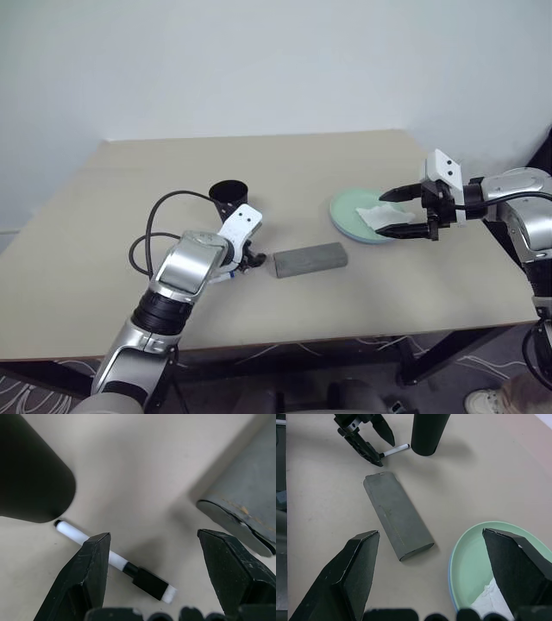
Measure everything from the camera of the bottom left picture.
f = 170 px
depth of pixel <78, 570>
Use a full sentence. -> Pixel <78, 570> appears at a camera distance of 6.5 centimetres.
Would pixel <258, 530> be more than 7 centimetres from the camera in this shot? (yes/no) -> Yes
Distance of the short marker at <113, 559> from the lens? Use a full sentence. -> The distance from the camera to the short marker at <113, 559> comes out to 13.5 centimetres.
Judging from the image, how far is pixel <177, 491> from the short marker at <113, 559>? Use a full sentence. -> The Euclidean distance from pixel <177, 491> to the short marker at <113, 559> measures 7.7 centimetres.
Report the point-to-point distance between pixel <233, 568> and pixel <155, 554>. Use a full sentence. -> Measured in 3D, the distance from pixel <233, 568> to pixel <155, 554> is 6.9 centimetres.
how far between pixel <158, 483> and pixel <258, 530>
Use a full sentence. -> Taking depth into account, pixel <158, 483> and pixel <258, 530> are 8.1 centimetres apart.
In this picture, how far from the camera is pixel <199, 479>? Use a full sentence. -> From where the picture was taken, pixel <199, 479> is about 14.4 centimetres away.
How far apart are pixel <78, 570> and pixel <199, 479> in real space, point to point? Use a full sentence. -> Taking depth into account, pixel <78, 570> and pixel <199, 479> are 12.1 centimetres apart.
